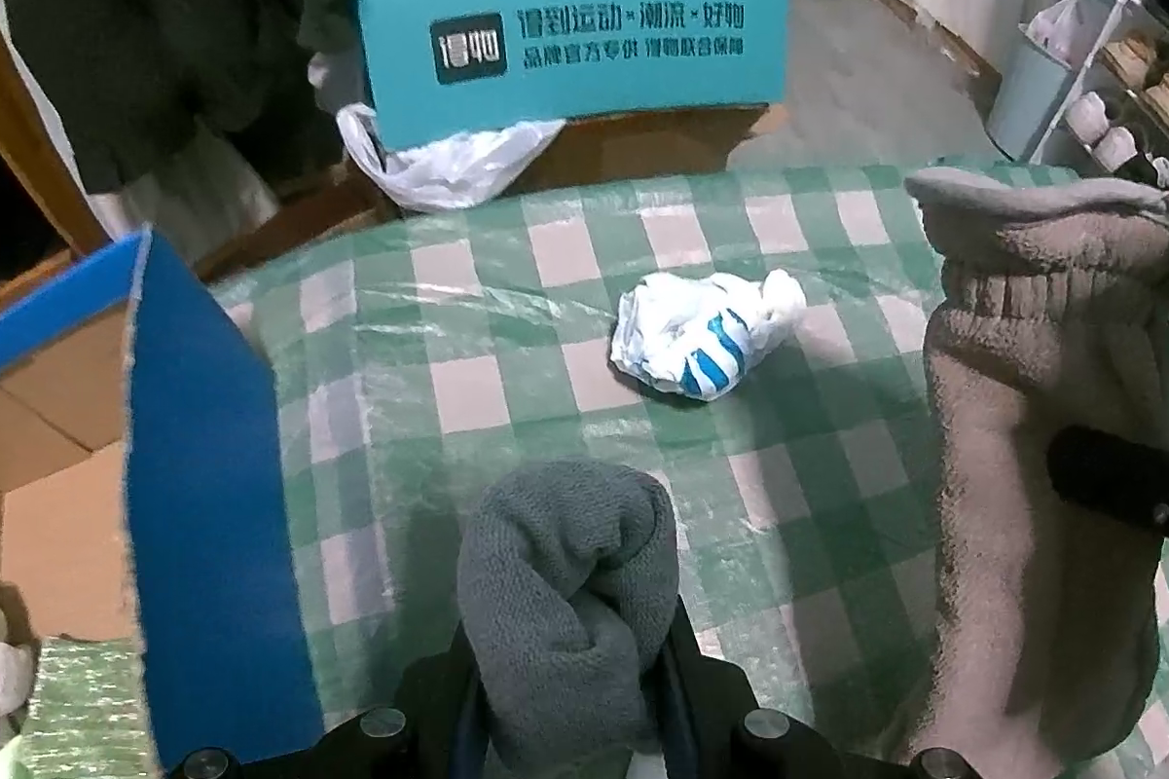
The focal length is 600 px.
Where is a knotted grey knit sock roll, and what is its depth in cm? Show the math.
Position in the image: (569, 578)
Endpoints: (550, 460), (596, 759)
Span in the image = sqrt((596 - 550)^2 + (759 - 460)^2) = 303 px
Physical span ≈ 4.8 cm
Depth = focal length * physical span / span in the image = 600 * 4.8 / 303 = 9.5 cm
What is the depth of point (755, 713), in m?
0.078
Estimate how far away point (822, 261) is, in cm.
29.4
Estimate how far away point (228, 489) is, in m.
0.181
